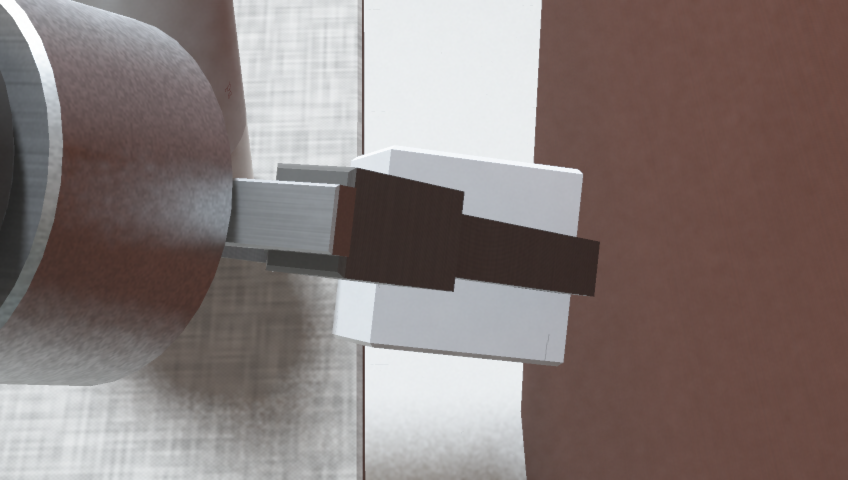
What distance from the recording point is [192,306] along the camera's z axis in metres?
0.29

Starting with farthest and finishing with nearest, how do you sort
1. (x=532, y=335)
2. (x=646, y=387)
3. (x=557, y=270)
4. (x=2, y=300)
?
1. (x=646, y=387)
2. (x=532, y=335)
3. (x=557, y=270)
4. (x=2, y=300)

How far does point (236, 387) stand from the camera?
57.7 centimetres

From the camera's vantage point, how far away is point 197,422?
1.858 feet

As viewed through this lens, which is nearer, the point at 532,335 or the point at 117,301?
the point at 117,301

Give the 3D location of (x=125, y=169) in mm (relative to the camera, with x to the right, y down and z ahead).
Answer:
(-49, -12, 270)

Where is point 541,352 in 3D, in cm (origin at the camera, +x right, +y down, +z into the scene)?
(2.9, 2.8, 40.2)

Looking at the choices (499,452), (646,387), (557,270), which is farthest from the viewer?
(499,452)

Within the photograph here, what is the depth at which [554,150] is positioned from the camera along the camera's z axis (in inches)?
41.06

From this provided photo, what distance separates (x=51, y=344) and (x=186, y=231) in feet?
0.10

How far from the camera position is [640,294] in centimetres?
67.5

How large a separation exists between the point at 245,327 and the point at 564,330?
8.56 inches

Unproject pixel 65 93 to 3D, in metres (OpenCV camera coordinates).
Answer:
(-0.057, -0.023, 0.261)

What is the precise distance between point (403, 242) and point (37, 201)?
0.07m

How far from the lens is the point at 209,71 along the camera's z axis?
0.57 meters

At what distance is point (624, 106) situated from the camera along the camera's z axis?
0.71m

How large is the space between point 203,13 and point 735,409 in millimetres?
220

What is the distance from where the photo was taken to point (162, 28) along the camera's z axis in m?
0.54

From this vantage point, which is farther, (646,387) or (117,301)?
(646,387)

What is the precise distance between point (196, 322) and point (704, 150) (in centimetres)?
19.8

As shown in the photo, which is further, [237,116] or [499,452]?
[499,452]

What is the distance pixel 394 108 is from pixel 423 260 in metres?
1.41

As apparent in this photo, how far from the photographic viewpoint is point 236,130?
60.1cm
